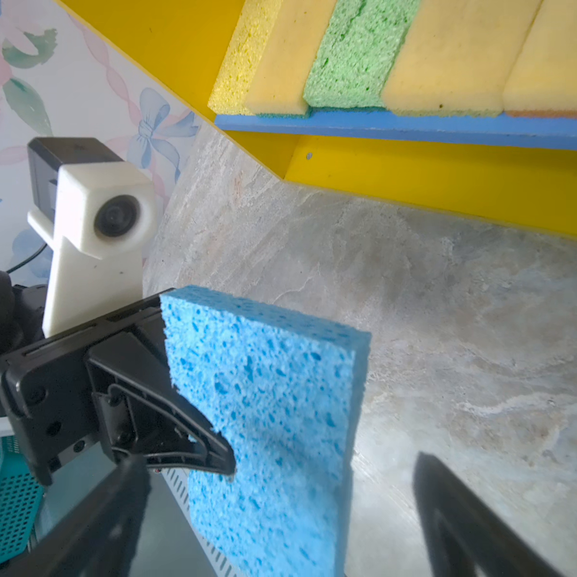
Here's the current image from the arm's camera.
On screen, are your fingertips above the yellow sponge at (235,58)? No.
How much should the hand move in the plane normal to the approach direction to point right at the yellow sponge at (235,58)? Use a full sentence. The alignment correction needed for the yellow sponge at (235,58) in the tool frame is 4.2cm to the left and 13.6cm up.
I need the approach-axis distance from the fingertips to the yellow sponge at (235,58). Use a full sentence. To be level with the yellow sponge at (235,58), the gripper must still advance 33.8cm.
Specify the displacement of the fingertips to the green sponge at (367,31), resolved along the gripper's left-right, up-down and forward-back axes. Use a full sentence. In the end effector's own frame, reaching the green sponge at (367,31) takes a move of 6.5cm to the right, 13.7cm up and 21.7cm forward.
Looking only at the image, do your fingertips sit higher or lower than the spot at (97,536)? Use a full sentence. In the image, the fingertips appear higher than the spot at (97,536).
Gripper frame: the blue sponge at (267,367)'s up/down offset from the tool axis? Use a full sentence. Relative to where the jaws point in the wrist view, the blue sponge at (267,367) is 2.1cm up.
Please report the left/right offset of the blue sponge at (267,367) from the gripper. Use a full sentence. The horizontal offset in the image from the tool tip to the blue sponge at (267,367) is 0.3cm to the left.
